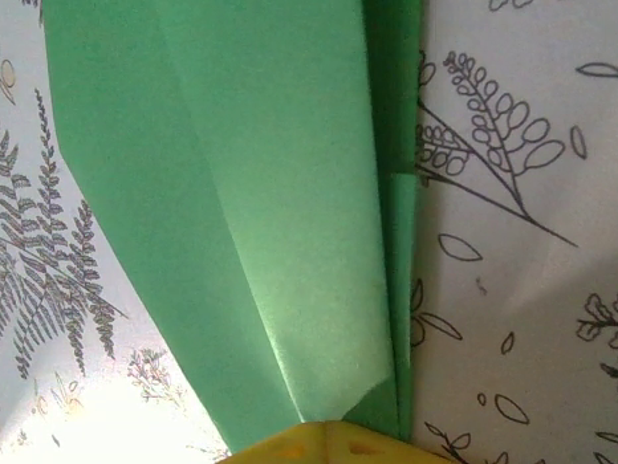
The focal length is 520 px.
what's the real distance the spot at x=220, y=271 to the spot at x=263, y=458
I need it in centimetres.
=> 3.8cm
How far away does the spot at x=528, y=431 sit from the point where this was shot, in centimetres?
=> 6.9cm
What's the range from the camera to the spot at x=52, y=145, in centimetres?
=> 13.6cm
Give the 3D distance separating the spot at x=0, y=256 and the spot at x=52, y=145. I need it in centimetres.
=> 5.7cm
Where along the depth axis is the spot at x=549, y=68, counting from the camera, in centimetres?
=> 6.0cm
How far into the scene is the spot at x=0, y=256, counting from the camera, in centimetres?
=> 17.0cm
depth from camera for the spot at x=220, y=271
I need it in centimetres.
=> 10.0cm
